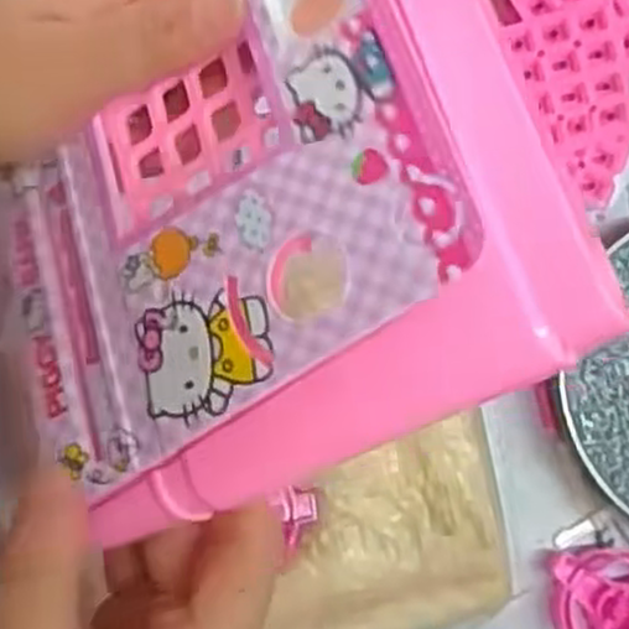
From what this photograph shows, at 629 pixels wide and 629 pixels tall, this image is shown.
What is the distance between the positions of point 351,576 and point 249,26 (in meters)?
0.215

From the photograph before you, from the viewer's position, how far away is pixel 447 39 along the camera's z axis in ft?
0.727

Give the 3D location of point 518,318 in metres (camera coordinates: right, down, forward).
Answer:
(0.044, 0.001, 0.203)

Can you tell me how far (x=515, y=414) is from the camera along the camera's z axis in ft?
1.310

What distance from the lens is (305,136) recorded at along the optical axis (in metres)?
0.230

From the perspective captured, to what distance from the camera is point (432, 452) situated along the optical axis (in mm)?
375

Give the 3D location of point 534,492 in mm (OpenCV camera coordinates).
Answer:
(93, 75, 403)

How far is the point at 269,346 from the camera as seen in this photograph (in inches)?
9.02

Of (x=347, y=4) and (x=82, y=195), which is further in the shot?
(x=82, y=195)

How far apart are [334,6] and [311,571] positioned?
22.2cm

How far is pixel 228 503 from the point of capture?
0.251m

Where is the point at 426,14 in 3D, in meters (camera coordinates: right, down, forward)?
(0.028, -0.074, 0.225)

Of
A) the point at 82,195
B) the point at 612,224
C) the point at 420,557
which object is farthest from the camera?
the point at 612,224

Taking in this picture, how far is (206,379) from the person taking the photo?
23.9 cm

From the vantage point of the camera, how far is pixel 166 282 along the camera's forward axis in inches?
9.77

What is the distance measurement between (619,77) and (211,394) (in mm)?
247

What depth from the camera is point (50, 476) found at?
25.4 cm

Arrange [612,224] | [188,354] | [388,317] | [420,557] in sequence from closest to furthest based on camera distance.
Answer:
1. [388,317]
2. [188,354]
3. [420,557]
4. [612,224]

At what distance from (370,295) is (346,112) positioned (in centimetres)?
4.6

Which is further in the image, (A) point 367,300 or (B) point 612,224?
(B) point 612,224

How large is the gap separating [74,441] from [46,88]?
98 millimetres

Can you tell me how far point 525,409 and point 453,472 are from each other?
0.046 metres

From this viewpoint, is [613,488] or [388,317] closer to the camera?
[388,317]
